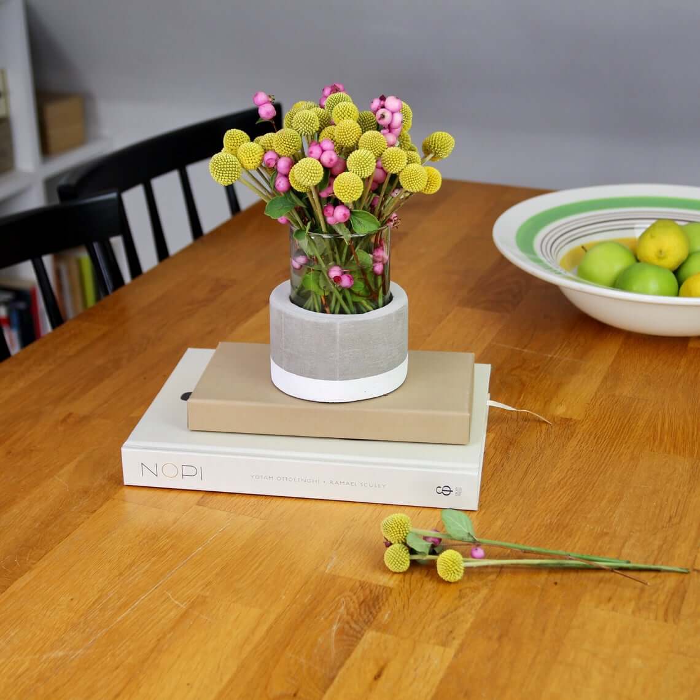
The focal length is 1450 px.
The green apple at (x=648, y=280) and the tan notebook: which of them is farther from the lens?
Probably the green apple.

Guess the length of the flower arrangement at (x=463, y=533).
Looks like 0.227m.

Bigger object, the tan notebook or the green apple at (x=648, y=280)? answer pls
The tan notebook wins.

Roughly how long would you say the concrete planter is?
I'd put the concrete planter at 0.111m.

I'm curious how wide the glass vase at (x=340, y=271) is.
The glass vase at (x=340, y=271): about 0.081m.

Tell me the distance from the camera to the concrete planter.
About 1.166m.

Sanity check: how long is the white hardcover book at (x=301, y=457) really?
Maybe 0.289m.

